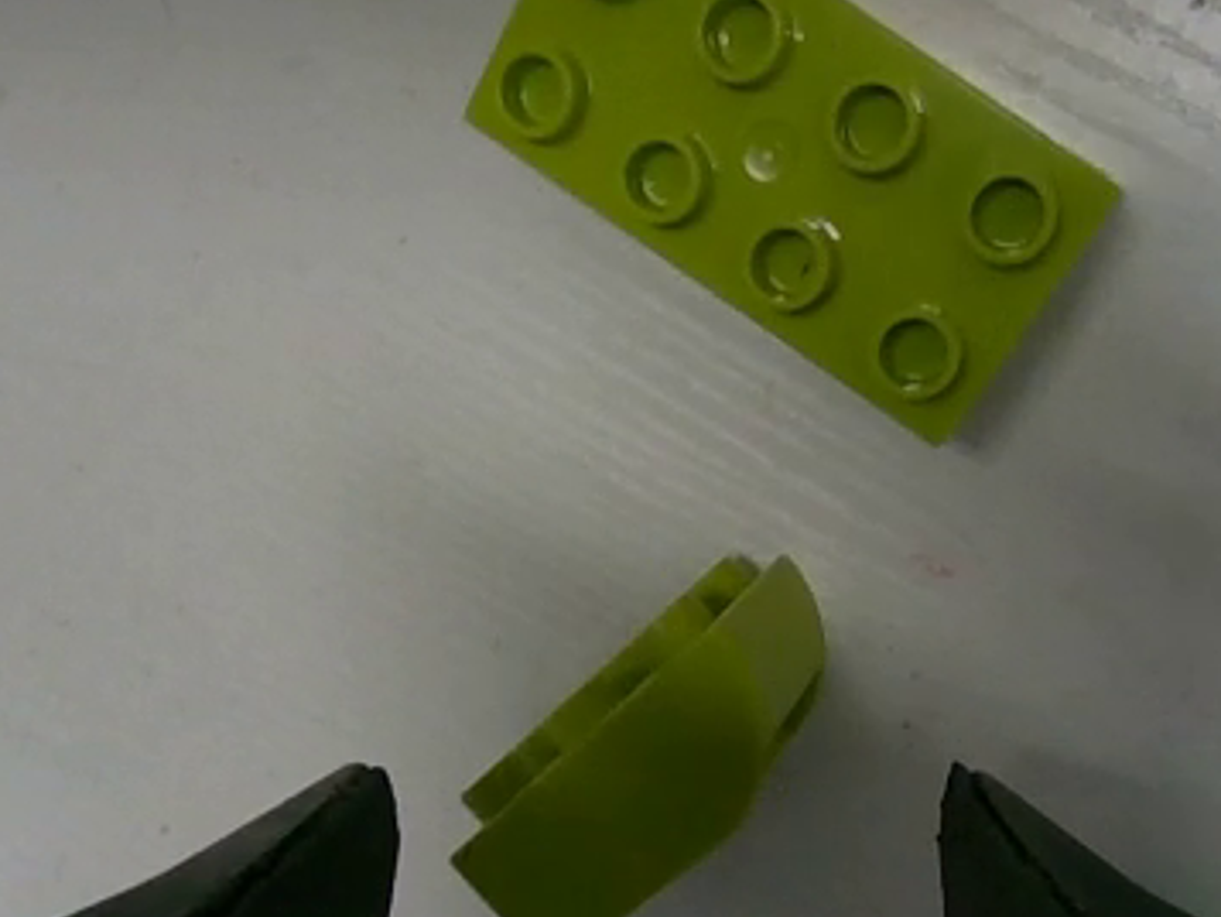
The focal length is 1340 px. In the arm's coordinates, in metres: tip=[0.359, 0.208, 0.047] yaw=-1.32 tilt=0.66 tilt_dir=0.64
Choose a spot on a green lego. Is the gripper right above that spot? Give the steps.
Green lego: at (678, 76)
Going straight down, the gripper lands at: (666, 802)
Gap right in the image ≈ -0.001 m
Gap up in the image ≈ 0.076 m
Image right, in the arm's axes = (cos(yaw), sin(yaw)) = (cos(-1.32), sin(-1.32)) = (0.248, -0.969)
Image up, in the arm's axes = (-sin(yaw), cos(yaw)) = (0.969, 0.248)
Move = gap right × image right + gap up × image up = -0.001 × (0.248, -0.969) + 0.076 × (0.969, 0.248) = (0.073, 0.020) m
New position = tip + move = (0.359, 0.208) + (0.073, 0.020) = (0.432, 0.228) m
Distance to move = √(0.073² + 0.020²) = 0.076 m
Lined up (within 0.02 m)? 0.076 ≥ 0.02, so no
